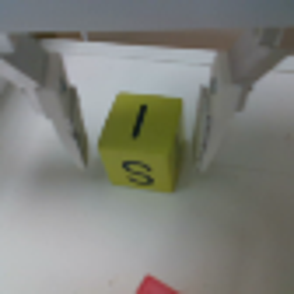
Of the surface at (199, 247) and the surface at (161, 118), the surface at (161, 118) is higher.
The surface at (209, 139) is 3.2 cm above the work surface.
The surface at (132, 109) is 3.6 cm above the work surface.
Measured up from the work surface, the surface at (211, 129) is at 3.6 cm.
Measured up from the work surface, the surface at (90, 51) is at 0.0 cm.
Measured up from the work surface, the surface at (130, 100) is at 3.6 cm.
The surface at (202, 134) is 2.9 cm above the work surface.
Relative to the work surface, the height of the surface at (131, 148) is 3.6 cm.
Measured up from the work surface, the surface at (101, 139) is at 3.6 cm.
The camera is 17.0 cm above the work surface.
